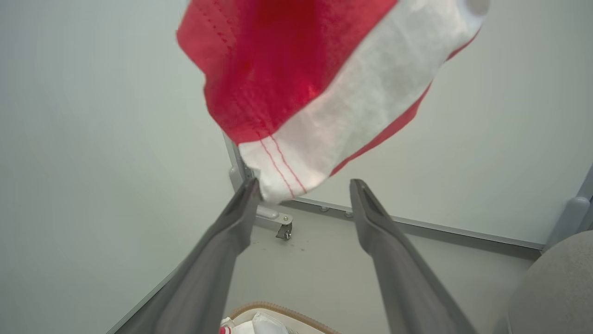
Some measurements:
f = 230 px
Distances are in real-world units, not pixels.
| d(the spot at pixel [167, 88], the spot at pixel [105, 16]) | 0.176 meters. |
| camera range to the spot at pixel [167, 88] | 0.553 meters. |
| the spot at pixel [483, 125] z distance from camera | 0.509 meters. |
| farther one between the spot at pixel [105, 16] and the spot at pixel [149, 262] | The spot at pixel [149, 262]. |
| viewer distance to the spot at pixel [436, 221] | 0.668 meters. |
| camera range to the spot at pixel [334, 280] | 0.641 meters. |
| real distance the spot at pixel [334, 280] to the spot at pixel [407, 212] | 0.303 meters. |
